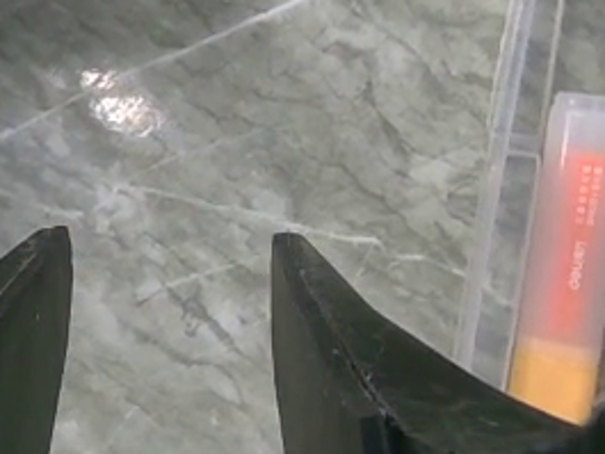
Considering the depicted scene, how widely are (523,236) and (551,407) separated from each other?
5.3cm

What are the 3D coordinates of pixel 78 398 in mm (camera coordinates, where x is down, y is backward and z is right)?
(64, -335, -84)

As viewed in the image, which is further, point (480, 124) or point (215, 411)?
point (215, 411)

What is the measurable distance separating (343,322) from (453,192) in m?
0.200

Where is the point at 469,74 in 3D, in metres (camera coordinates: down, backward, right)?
(-0.049, -0.289, 0.052)

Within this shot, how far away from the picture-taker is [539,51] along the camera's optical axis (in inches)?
11.19

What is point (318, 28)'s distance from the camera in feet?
0.966

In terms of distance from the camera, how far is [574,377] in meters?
0.274

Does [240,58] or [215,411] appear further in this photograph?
[215,411]

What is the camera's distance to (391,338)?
0.100 metres

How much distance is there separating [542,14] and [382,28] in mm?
49

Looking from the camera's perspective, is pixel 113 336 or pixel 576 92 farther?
pixel 113 336

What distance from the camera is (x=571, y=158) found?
0.880ft

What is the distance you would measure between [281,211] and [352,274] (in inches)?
1.25

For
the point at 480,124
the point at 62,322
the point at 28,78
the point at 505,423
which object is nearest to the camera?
the point at 505,423

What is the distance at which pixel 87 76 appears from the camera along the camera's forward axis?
0.311 meters

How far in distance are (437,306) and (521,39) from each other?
0.090 metres

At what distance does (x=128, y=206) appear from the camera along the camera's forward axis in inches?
12.50

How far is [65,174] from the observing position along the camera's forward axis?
1.048 ft

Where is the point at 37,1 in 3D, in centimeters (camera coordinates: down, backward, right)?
(-8.1, -31.0, -9.5)

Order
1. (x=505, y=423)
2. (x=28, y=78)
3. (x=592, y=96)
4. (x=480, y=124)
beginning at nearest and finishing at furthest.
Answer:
(x=505, y=423), (x=592, y=96), (x=480, y=124), (x=28, y=78)

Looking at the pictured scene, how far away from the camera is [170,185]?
0.313 m
